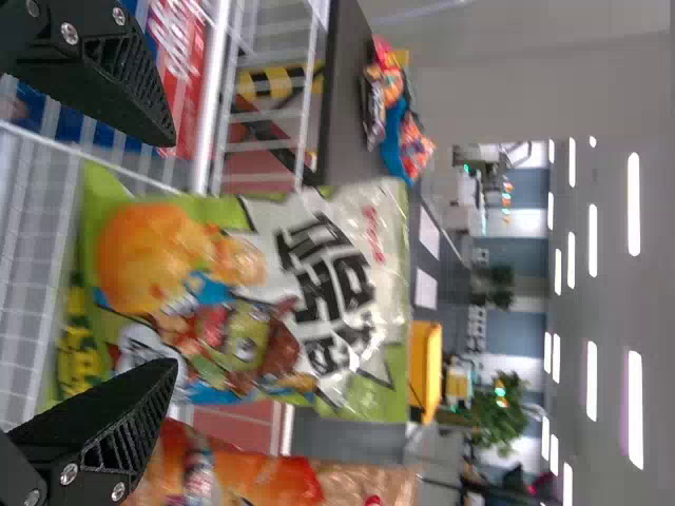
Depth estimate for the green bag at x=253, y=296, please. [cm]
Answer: The camera sees the green bag at x=253, y=296 at a depth of 25.2 centimeters.
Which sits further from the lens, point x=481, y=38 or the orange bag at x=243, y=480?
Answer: Of the orange bag at x=243, y=480 and point x=481, y=38, the one with the larger depth is point x=481, y=38.
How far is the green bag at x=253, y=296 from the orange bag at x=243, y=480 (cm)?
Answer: distance from the green bag at x=253, y=296 to the orange bag at x=243, y=480 is roughly 11.1 centimeters
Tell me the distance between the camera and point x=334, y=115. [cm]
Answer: By my estimate, point x=334, y=115 is 109.8 centimeters from the camera.
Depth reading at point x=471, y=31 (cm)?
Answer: The camera depth at point x=471, y=31 is 154.2 centimeters.
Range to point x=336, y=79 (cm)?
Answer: Measured from the camera, point x=336, y=79 is 110.9 centimeters away.
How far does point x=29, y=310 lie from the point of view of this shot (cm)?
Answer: From the lens, point x=29, y=310 is about 23.4 centimeters away.
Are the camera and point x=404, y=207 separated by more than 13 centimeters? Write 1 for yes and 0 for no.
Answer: 1
